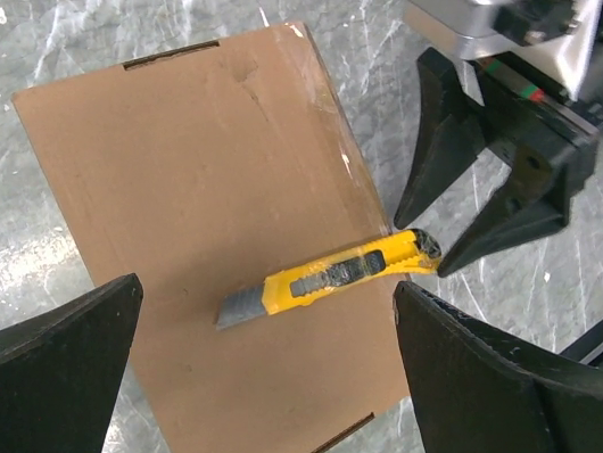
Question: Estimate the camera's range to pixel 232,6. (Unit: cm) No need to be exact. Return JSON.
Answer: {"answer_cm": 35}

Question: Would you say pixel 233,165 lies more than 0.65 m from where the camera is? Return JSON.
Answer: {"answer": false}

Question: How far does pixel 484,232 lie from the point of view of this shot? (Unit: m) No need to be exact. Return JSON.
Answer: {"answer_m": 0.25}

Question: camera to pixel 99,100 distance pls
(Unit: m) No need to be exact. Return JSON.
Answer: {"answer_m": 0.24}

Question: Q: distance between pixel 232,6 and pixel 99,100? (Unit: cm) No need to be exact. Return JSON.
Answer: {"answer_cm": 16}

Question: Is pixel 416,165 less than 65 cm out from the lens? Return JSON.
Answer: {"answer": true}

